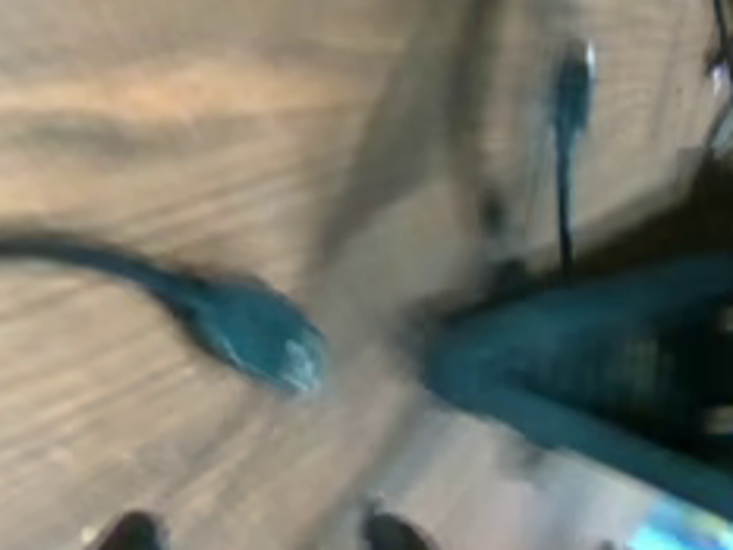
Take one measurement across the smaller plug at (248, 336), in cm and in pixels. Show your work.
Real span ≈ 1.8 cm
Opposite edges: (232, 367), (275, 290)
Span in the image = √((275 - 232)² + (367 - 290)²) = 88 px
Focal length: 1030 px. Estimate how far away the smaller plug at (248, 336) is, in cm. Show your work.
Depth = focal length × real span / span in the image = 1030 × 1.8 / 88 = 21.1 cm
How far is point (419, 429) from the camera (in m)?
0.306
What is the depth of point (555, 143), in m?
0.349
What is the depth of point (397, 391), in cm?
28.4
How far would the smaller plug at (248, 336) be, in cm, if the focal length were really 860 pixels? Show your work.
Depth = focal length × real span / span in the image = 860 × 1.8 / 88 = 17.6 cm
